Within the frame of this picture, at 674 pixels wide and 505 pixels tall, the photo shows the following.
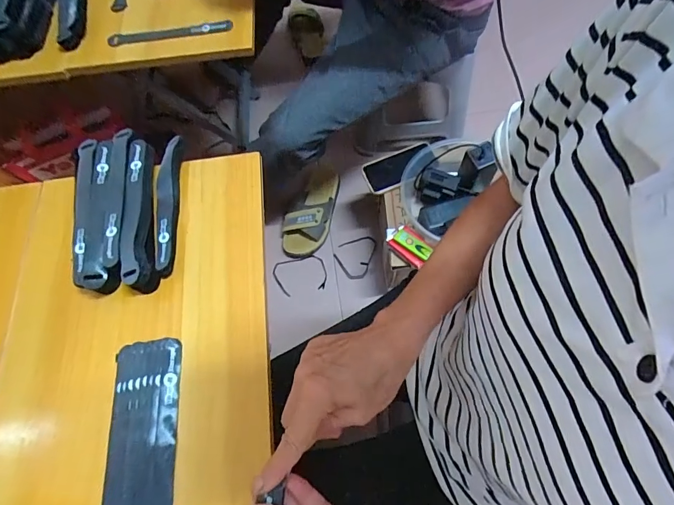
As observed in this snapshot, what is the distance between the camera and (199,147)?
1063mm

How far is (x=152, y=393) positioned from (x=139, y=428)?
0.114 ft

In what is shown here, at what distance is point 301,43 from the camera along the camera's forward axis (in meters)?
1.196

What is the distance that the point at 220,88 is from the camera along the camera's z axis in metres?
1.125

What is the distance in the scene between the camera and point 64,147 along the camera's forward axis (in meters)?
0.810

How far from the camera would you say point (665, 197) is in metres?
0.150

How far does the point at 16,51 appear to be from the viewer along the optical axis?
0.609 meters

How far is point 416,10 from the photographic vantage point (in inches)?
26.82

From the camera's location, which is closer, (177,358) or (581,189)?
(581,189)

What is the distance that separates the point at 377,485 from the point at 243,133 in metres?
1.063

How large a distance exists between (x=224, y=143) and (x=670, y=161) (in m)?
1.039

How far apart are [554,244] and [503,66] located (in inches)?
37.74

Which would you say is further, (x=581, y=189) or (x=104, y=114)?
(x=104, y=114)

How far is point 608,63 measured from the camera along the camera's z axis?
210 mm

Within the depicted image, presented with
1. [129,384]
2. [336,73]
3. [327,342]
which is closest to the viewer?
[327,342]

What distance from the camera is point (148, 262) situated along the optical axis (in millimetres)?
431

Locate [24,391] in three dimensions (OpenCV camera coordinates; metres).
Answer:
(-0.343, 0.153, 0.425)

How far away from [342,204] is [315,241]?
0.419ft

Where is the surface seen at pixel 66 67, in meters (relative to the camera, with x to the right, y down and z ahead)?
(-0.418, -0.287, 0.598)

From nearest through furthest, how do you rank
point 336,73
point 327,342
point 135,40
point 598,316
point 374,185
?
point 598,316, point 327,342, point 135,40, point 336,73, point 374,185

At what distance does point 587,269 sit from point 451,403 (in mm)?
216

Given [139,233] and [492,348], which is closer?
[492,348]

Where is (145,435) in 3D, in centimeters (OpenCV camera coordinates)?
(-19.5, 18.6, 39.2)
